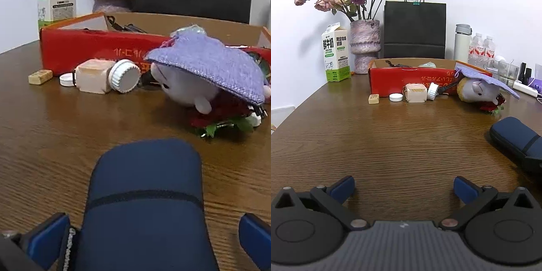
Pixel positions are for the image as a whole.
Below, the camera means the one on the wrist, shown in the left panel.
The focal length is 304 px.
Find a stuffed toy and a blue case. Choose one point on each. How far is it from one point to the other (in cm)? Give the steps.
Stuffed toy: pixel (187, 92), depth ≈ 25.4 cm
Blue case: pixel (144, 210), depth ≈ 14.4 cm
Difference across the image ≈ 8.2 cm
Depth difference = 25.4 − 14.4 = 11.0 cm
Distance = √(difference across the image² + depth difference²) = √(8.2² + 11.0²) = 13.7 cm
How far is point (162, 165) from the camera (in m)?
0.179
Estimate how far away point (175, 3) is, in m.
0.601
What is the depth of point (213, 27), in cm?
53.0
